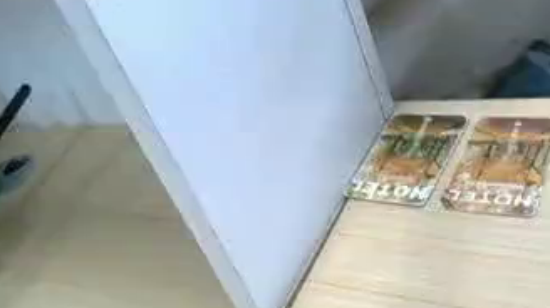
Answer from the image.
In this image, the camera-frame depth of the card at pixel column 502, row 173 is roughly 42.7 cm.
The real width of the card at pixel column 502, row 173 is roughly 4.9 cm.
